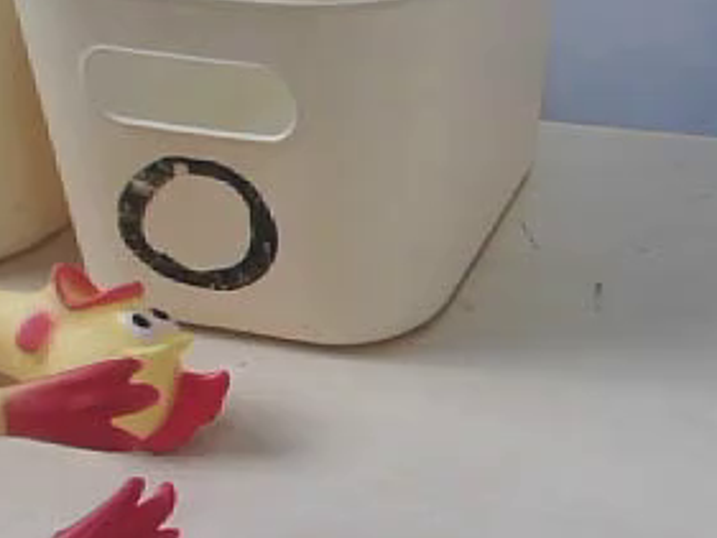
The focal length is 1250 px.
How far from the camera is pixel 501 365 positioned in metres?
0.488

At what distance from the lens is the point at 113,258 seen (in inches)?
20.13

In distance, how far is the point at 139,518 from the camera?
0.381 meters

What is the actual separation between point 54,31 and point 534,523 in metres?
0.236

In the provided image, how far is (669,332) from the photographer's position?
0.502 meters

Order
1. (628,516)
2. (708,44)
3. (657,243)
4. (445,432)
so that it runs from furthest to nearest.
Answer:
(708,44) → (657,243) → (445,432) → (628,516)

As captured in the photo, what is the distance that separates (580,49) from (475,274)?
12.75 inches

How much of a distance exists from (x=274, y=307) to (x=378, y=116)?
94 millimetres

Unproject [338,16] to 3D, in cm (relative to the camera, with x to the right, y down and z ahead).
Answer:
(-0.6, -8.2, 41.8)

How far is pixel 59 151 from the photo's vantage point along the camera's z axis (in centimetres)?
49.8

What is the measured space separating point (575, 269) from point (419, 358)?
99 millimetres

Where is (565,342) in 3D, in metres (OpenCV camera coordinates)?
(0.083, 0.030, 0.498)

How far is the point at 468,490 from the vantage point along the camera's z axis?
42.1 cm

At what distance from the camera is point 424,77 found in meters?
0.446

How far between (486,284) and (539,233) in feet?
0.183

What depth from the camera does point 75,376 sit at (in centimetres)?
36.7

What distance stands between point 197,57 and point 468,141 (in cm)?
11.5

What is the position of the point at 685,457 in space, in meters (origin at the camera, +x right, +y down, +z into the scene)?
(0.114, 0.067, 0.430)

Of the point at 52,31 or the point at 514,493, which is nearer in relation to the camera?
the point at 514,493

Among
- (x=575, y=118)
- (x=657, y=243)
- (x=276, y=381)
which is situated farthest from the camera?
(x=575, y=118)

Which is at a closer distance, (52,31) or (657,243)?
(52,31)

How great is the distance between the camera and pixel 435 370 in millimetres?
486

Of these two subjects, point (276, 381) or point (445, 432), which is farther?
point (276, 381)
